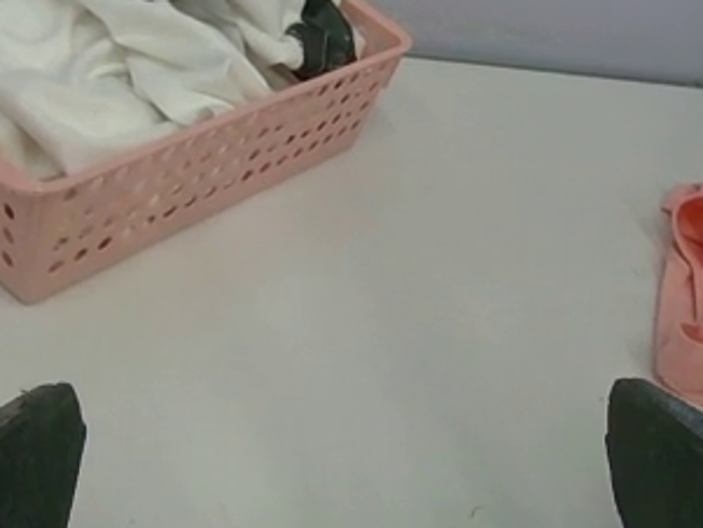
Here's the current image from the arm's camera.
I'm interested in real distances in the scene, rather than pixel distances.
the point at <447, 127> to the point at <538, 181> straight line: 7.7 centimetres
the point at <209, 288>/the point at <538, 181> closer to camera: The point at <209, 288>
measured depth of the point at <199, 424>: 41.7 centimetres
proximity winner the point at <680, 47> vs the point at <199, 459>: The point at <199, 459>
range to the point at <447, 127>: 67.3 centimetres
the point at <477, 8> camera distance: 77.2 centimetres
